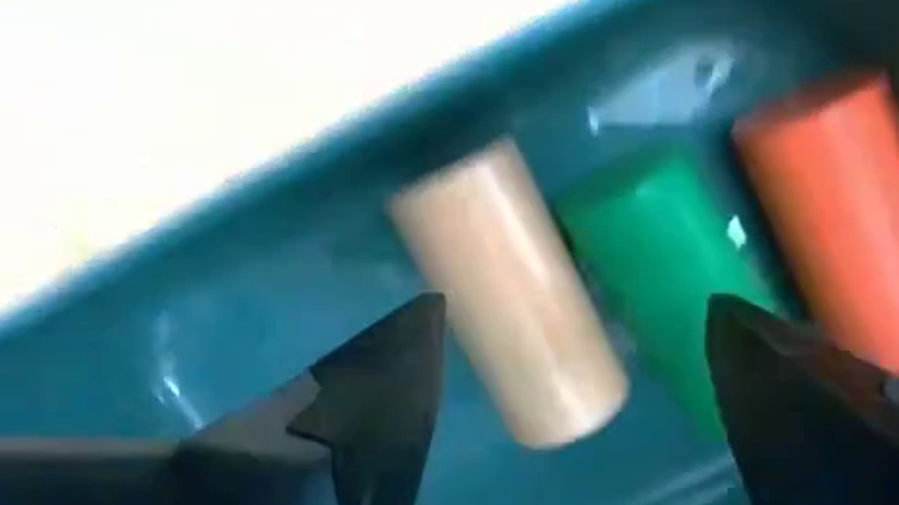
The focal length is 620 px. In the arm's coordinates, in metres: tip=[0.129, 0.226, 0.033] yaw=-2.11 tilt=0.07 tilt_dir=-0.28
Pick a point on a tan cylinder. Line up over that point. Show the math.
Tan cylinder: at (469, 216)
Spot straight below the gripper: (570, 263)
Gap right in the picture ≈ -0.022 m
Gap up in the picture ≈ 0.013 m
Picture right, in the arm's axes = (cos(yaw), sin(yaw)) = (cos(-2.11), sin(-2.11)) = (-0.513, -0.858)
Picture up, in the arm's axes = (-sin(yaw), cos(yaw)) = (0.858, -0.513)
Move = gap right × picture right + gap up × picture up = -0.022 × (-0.513, -0.858) + 0.013 × (0.858, -0.513) = (0.022, 0.012) m
Goal = tip + move = (0.129, 0.226) + (0.022, 0.012) = (0.151, 0.238) m
Distance to move = √(0.022² + 0.012²) = 0.025 m
Lined up to begin with (within 0.02 m)? 0.025 ≥ 0.02, so no
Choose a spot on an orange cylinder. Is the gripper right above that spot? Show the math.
Orange cylinder: at (825, 149)
Spot straight below the gripper: (570, 263)
Gap right in the picture ≈ 0.053 m
Gap up in the picture ≈ 0.024 m
Picture right, in the arm's axes = (cos(yaw), sin(yaw)) = (cos(-2.11), sin(-2.11)) = (-0.513, -0.858)
Picture up, in the arm's axes = (-sin(yaw), cos(yaw)) = (0.858, -0.513)
Move = gap right × picture right + gap up × picture up = 0.053 × (-0.513, -0.858) + 0.024 × (0.858, -0.513) = (-0.007, -0.058) m
Goal = tip + move = (0.129, 0.226) + (-0.007, -0.058) = (0.122, 0.168) m
Distance to move = √((-0.007)² + (-0.058)²) = 0.058 m
Lined up (within 0.02 m)? 0.058 ≥ 0.02, so no
